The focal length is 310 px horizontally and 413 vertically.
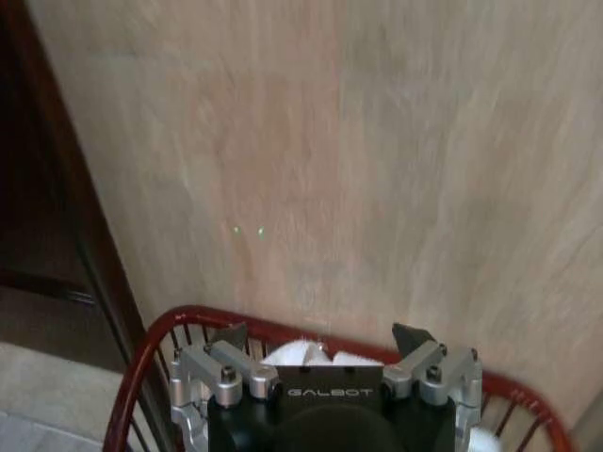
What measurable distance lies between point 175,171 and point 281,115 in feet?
0.36

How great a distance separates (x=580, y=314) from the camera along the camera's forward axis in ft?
0.84

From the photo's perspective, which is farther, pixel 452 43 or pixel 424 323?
pixel 424 323

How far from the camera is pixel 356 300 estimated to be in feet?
0.98

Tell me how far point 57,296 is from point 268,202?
567 mm

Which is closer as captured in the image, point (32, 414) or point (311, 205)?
point (311, 205)

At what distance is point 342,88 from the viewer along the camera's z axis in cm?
21.1

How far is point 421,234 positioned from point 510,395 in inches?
6.09

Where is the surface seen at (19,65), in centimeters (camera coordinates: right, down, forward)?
(-22.7, -10.1, 24.2)

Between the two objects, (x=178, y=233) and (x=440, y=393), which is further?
(x=178, y=233)

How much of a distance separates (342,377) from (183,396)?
78mm

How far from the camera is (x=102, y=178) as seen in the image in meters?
0.29

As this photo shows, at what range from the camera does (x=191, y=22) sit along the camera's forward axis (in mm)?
211

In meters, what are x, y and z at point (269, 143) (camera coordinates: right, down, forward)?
(-0.026, -0.053, 0.240)

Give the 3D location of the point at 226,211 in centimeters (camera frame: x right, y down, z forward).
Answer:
(-7.0, -1.5, 27.9)

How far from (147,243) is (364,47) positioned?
0.848ft

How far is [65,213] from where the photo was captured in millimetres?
299

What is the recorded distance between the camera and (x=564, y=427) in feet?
0.91

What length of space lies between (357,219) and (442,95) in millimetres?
95

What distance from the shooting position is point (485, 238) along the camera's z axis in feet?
0.79

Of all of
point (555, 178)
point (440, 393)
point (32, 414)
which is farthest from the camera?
point (32, 414)

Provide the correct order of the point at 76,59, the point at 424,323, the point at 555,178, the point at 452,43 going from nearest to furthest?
the point at 452,43 < the point at 555,178 < the point at 76,59 < the point at 424,323

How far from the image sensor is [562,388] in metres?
0.29
